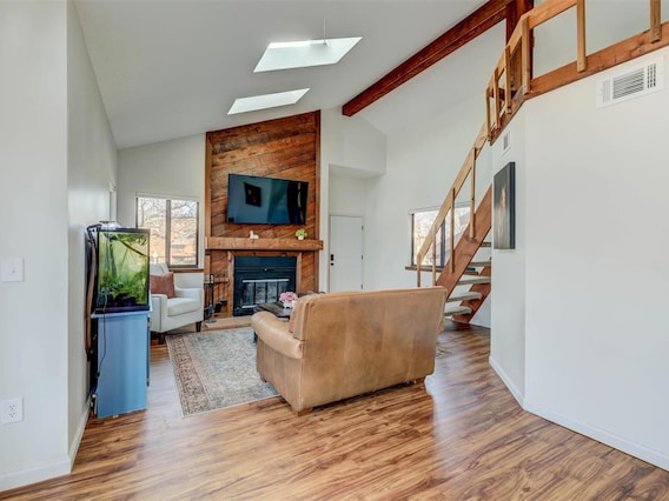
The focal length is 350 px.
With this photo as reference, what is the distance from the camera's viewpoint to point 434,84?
18.0ft

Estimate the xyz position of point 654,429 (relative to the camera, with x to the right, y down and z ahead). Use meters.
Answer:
(1.82, 1.02, 2.03)

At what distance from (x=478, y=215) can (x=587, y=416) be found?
2.48 metres

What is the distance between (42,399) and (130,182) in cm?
407

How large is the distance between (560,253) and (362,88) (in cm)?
453

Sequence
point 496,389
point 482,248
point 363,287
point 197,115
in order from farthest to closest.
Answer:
1. point 363,287
2. point 482,248
3. point 197,115
4. point 496,389

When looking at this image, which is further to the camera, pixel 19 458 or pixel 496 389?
pixel 496 389

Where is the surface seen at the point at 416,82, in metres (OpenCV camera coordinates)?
(1.29, -2.67, 5.54)

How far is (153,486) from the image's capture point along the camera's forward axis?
1700 mm

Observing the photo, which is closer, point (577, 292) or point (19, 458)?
point (19, 458)

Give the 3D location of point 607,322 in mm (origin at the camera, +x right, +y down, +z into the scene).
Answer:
(1700, 453, 2220)

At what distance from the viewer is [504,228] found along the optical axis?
9.78 ft

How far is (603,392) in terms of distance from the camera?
2.24 metres

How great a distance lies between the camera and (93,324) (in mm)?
2348

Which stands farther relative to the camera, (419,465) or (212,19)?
(212,19)

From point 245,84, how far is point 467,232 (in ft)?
10.7

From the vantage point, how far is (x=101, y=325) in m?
2.33

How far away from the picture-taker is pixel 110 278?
90.8 inches

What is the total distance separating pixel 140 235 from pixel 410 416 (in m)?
2.32

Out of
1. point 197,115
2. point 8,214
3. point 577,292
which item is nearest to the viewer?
point 8,214

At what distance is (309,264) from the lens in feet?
21.4

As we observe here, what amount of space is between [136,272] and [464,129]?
5218mm

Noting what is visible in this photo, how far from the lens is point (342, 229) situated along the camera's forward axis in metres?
7.48
